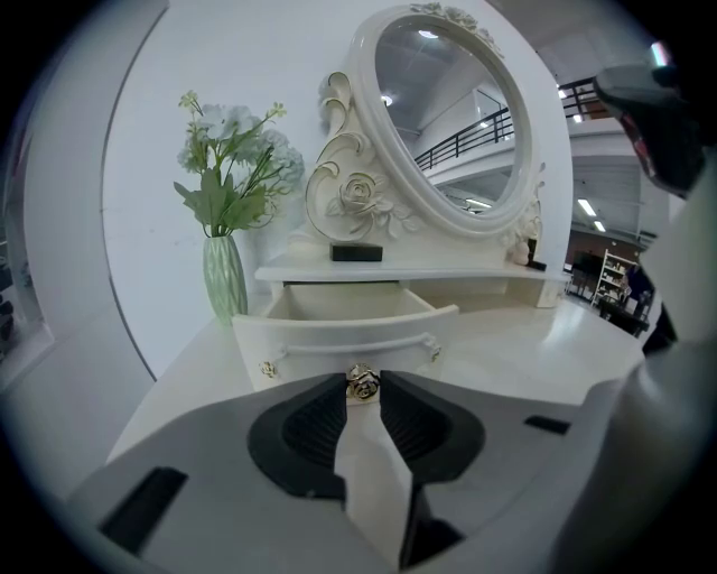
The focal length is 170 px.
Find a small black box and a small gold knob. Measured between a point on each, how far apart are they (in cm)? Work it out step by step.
Small black box: pixel (356, 252), depth ~ 20.3 cm
Small gold knob: pixel (362, 380), depth ~ 9.9 cm
Gap in the image plane ~ 10.2 cm
Depth gap = 20.3 - 9.9 = 10.4 cm
Total distance = sqrt(gap in the image plane**2 + depth gap**2) = sqrt(10.2**2 + 10.4**2) = 14.6 cm
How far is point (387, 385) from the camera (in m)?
0.094
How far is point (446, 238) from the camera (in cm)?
31.4
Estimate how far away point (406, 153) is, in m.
0.236
